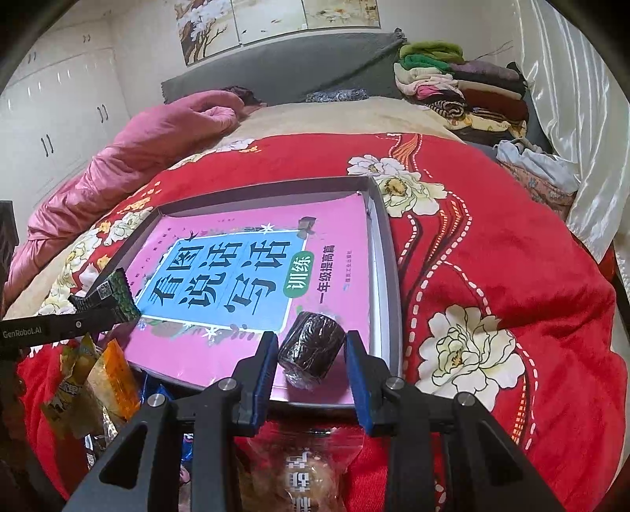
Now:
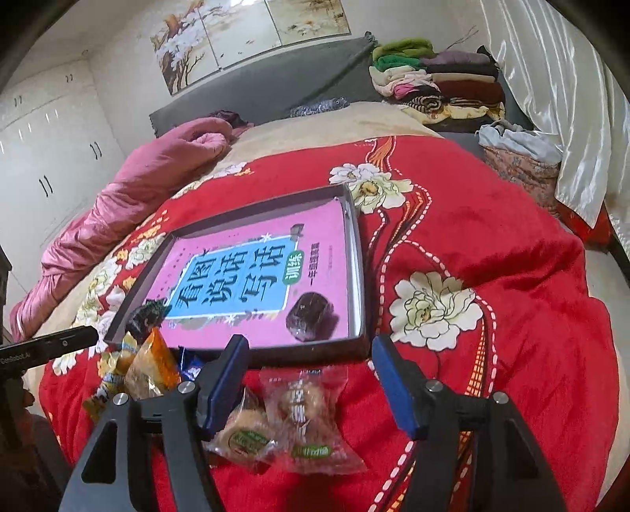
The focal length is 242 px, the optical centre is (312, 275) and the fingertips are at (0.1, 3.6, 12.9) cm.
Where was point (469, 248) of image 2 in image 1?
[515, 283]
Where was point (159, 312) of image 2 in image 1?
[125, 306]
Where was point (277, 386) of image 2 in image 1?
[271, 455]
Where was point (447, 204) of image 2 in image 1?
[487, 223]
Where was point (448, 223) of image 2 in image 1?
[491, 247]
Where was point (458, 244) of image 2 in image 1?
[504, 276]
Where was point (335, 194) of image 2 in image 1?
[358, 188]
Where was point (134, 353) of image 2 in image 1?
[91, 362]
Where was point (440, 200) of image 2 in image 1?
[480, 216]
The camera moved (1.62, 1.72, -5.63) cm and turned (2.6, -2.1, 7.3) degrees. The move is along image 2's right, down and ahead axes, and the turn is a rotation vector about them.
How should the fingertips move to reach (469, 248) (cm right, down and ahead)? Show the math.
Match in image 1: (515, 283)
Lens distortion: too large to triangulate
Depth by eye ≈ 18.9 cm
Right of the camera ≈ 14.5 cm
Down from the camera ≈ -2.5 cm
From the fingertips = (right, down, depth) - fingertips = (14.5, -2.5, 18.9) - (0.1, 3.6, 12.9) = (14.4, -6.1, 6.0) cm
Is that point where the fingertips would close? no
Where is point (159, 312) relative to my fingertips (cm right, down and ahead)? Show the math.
Match in image 1: (125, 306)
Lens distortion: too large to triangulate
Depth by eye ≈ 25.1 cm
Right of the camera ≈ -18.7 cm
Down from the camera ≈ 4.4 cm
From the fingertips = (right, down, depth) - fingertips = (-18.7, 4.4, 25.1) - (0.1, 3.6, 12.9) = (-18.8, 0.8, 12.2) cm
Is that point where the fingertips would close? no
